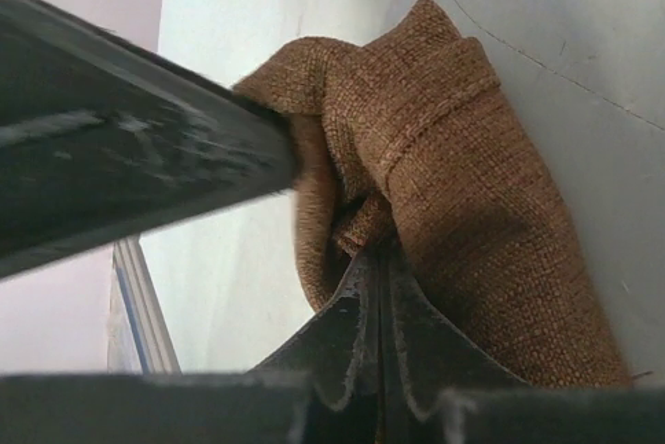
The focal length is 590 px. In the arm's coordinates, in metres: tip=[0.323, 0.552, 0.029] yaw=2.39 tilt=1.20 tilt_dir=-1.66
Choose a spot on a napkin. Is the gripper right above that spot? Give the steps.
Napkin: pixel (459, 180)
Spot straight below the gripper: (380, 262)
Error right in the picture ≈ 0.041 m
Error up in the picture ≈ 0.022 m
Picture right, in the arm's axes = (cos(yaw), sin(yaw)) = (cos(2.39), sin(2.39)) = (-0.731, 0.683)
Picture up, in the arm's axes = (-sin(yaw), cos(yaw)) = (-0.683, -0.731)
Move = error right · picture right + error up · picture up = 0.041 · (-0.731, 0.683) + 0.022 · (-0.683, -0.731) = (-0.045, 0.012) m
Goal = tip + move = (0.323, 0.552) + (-0.045, 0.012) = (0.278, 0.564) m
Distance to move = √((-0.045)² + 0.012²) = 0.047 m
Lined up (within 0.02 m)? 0.047 ≥ 0.02, so no
